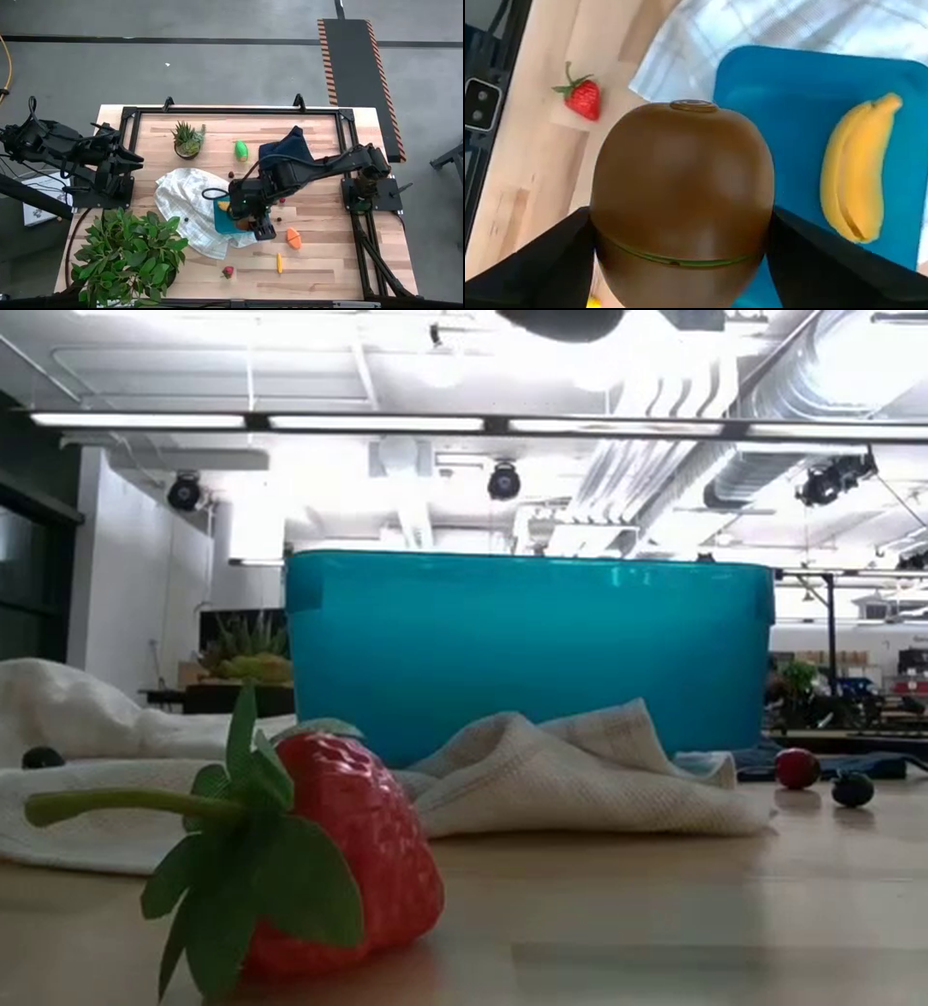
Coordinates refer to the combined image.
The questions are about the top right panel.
From the fingertips, the distance to the teal rectangular plastic tupperware seen at [792, 128] comes to 20.1 cm.
Measured from the fingertips, the brown round kiwi seen at [683, 227] is 2.6 cm away.
